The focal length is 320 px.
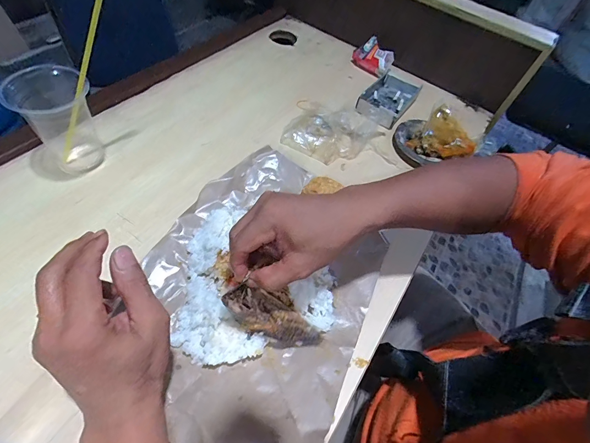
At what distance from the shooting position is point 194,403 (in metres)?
0.303

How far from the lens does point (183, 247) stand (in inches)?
16.18

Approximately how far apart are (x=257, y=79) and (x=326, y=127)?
0.189m

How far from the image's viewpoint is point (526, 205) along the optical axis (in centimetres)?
32.4

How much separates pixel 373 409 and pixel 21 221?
506 mm

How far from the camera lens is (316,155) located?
537 mm

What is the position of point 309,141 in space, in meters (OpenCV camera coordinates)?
(0.024, -0.133, 0.538)

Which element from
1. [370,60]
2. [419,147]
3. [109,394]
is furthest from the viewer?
[370,60]

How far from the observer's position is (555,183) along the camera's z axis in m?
0.317

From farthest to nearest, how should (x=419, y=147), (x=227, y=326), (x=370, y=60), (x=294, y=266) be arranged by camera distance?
(x=370, y=60), (x=419, y=147), (x=227, y=326), (x=294, y=266)

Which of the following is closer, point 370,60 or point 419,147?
point 419,147

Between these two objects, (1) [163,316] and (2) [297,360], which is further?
(2) [297,360]

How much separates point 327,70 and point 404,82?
16.5cm

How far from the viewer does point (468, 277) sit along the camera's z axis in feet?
4.523

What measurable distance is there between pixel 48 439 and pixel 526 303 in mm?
1477

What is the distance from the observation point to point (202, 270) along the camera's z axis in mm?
388

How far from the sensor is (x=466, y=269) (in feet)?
4.481

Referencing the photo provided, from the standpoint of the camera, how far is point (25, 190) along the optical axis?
42.6 centimetres

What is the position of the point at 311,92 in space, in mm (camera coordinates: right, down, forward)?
(31, -249, 627)

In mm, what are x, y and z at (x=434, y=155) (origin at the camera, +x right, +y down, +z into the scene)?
(248, -118, 575)

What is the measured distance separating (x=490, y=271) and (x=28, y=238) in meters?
1.507

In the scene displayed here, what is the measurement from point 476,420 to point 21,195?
0.560 meters

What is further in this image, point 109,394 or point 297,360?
point 297,360
